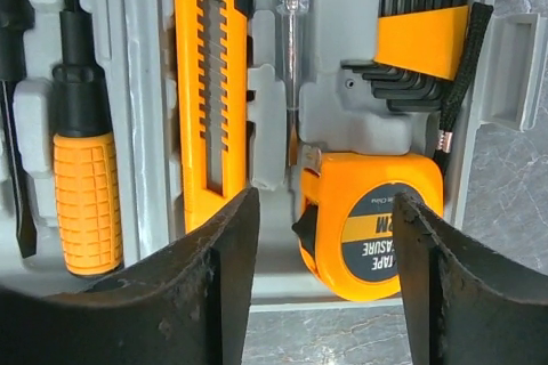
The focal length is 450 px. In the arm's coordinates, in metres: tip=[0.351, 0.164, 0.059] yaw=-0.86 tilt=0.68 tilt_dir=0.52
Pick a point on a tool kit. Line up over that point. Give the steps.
Tool kit: at (190, 38)
Where the gripper would land: (320, 190)
Gap right in the image ~ -0.042 m
Gap up in the image ~ 0.054 m
Image right, in the arm's axes = (cos(yaw), sin(yaw)) = (cos(-0.86), sin(-0.86)) = (0.652, -0.758)
Image up, in the arm's axes = (-sin(yaw), cos(yaw)) = (0.758, 0.652)
Move = gap right * image right + gap up * image up = -0.042 * (0.652, -0.758) + 0.054 * (0.758, 0.652) = (0.014, 0.067) m
Target = tip + move = (0.351, 0.164) + (0.014, 0.067) = (0.365, 0.231) m
Distance to move = sqrt(0.014**2 + 0.067**2) = 0.068 m
Lined up before the move (within 0.02 m)? 0.068 >= 0.02, so no
